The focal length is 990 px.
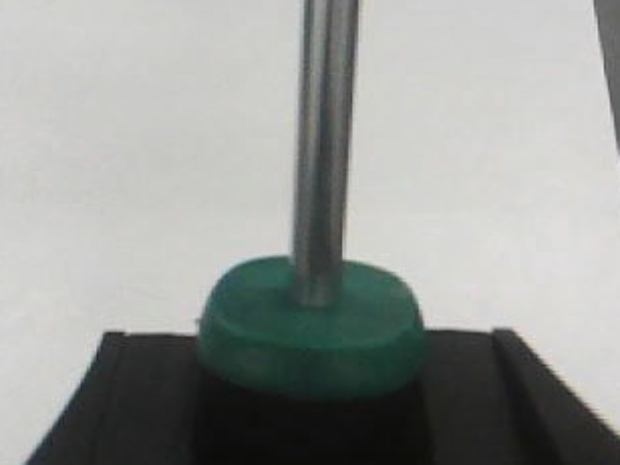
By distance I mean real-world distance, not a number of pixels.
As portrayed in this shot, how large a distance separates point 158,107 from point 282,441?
1.996ft

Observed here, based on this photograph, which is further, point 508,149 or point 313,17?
point 508,149

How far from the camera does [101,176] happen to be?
0.649m

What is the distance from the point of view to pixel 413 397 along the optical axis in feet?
0.323

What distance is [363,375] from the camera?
9.5cm

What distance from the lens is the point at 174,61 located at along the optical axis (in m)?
0.714

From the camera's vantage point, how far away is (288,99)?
66.7cm

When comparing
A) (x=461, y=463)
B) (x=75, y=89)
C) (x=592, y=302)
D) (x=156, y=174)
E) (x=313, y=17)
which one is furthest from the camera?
(x=75, y=89)

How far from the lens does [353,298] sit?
0.354ft

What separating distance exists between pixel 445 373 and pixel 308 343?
0.015 m

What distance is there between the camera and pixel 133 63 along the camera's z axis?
0.714 m

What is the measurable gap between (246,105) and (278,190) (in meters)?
0.082

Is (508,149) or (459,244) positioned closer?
(459,244)

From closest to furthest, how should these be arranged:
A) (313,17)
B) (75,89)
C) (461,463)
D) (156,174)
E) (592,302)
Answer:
(461,463)
(313,17)
(592,302)
(156,174)
(75,89)

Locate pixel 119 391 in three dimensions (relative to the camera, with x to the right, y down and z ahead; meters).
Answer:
(-0.018, 0.015, 0.099)

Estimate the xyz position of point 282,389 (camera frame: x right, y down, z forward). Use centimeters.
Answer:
(-0.3, 1.4, 9.5)

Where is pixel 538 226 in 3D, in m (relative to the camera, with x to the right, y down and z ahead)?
(0.139, -0.004, 0.612)

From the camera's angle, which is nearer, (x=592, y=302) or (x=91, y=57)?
(x=592, y=302)

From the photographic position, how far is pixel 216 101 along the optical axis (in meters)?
0.687

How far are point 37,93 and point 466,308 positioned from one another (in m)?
0.336

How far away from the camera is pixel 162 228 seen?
620mm

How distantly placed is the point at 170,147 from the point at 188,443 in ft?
1.907
